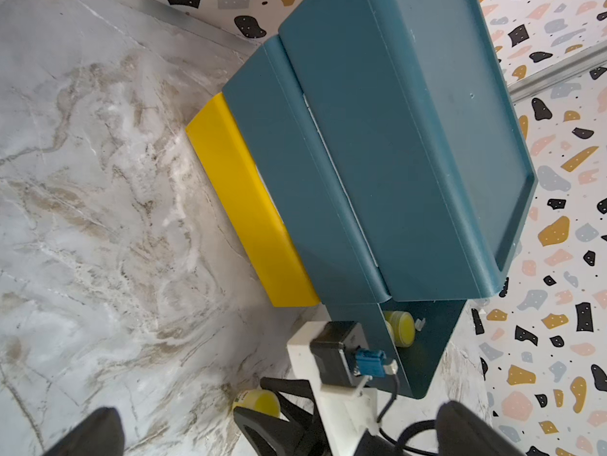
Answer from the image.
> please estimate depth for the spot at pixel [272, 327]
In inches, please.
The depth is 14.2 inches.
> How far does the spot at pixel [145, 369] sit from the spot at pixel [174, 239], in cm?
Approximately 10.9 centimeters.
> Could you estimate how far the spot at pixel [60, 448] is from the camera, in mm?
Looks like 69 millimeters.
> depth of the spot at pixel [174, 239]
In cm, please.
Around 30.1 centimeters.
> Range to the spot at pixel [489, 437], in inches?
Estimated at 3.1 inches.
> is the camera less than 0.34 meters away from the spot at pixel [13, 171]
yes
